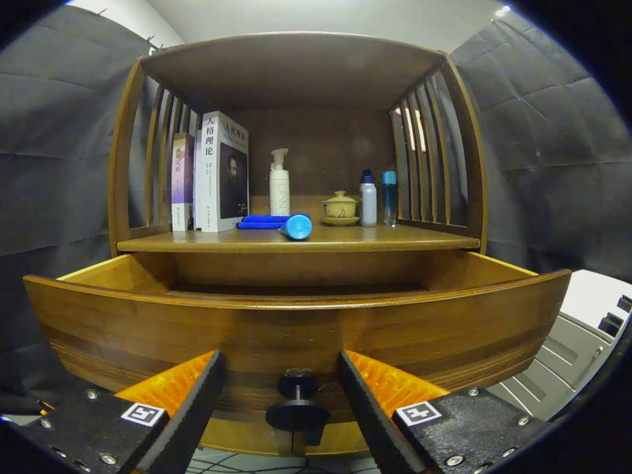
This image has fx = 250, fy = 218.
Query: Now find how far point 165,181 is from point 73,208. Use inches. Just the number.
Result: 23.3
Query: does point 73,208 exceed 10 inches in distance from the camera
Result: yes
Query: In this image, which is closer: point 488,313 or point 165,181?
Result: point 488,313
